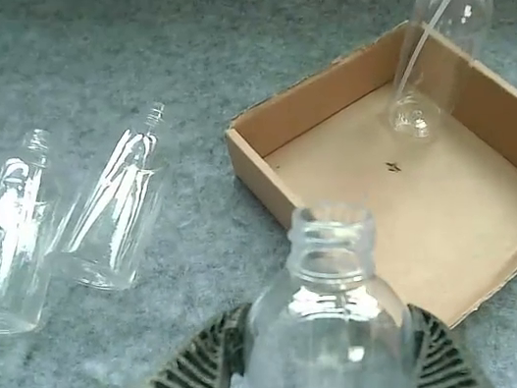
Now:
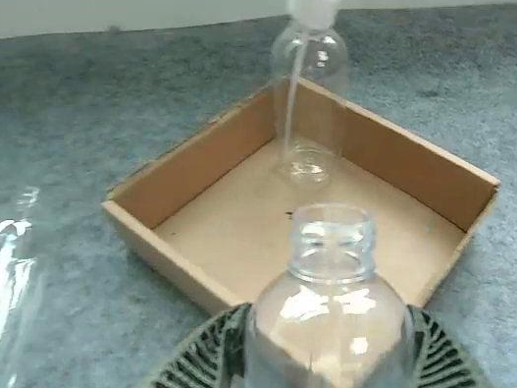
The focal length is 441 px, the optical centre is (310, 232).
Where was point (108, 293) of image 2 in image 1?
[215, 212]
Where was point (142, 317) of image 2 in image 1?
[243, 240]
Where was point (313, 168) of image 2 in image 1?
[419, 122]
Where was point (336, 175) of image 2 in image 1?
[440, 133]
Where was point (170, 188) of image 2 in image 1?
[280, 123]
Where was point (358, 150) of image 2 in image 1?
[469, 110]
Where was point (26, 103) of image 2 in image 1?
[152, 17]
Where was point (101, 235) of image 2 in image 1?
[212, 157]
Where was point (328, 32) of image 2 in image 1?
out of view
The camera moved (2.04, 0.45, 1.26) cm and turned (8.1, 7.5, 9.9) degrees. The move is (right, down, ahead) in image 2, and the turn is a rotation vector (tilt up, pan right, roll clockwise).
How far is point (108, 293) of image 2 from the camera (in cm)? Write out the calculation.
Same point in image 1: (215, 212)
Lens distortion: small
Corrected for the turn = (215, 212) rotated by (-8.1, -7.5, -9.9) degrees = (155, 297)
Disparity in x = 155 - 108 = 47 px
Pixels from centre = 155 - 310 = -155 px
Depth = (focal length * move right - pixels from centre * move ahead) / disparity = (441 * 2.04 - (-155) * 1.26) / 47 = (899.64 - (-195.3)) / 47 = 1094.94 / 47 = 23.3 cm
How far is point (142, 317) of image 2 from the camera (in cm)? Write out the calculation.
Same point in image 1: (243, 240)
Lens distortion: small
Corrected for the turn = (243, 240) rotated by (-8.1, -7.5, -9.9) degrees = (189, 321)
Disparity in x = 189 - 142 = 47 px
Pixels from centre = 189 - 310 = -121 px
Depth = (focal length * move right - pixels from centre * move ahead) / disparity = (441 * 2.04 - (-121) * 1.26) / 47 = (899.64 - (-152.46)) / 47 = 1052.1 / 47 = 22.4 cm
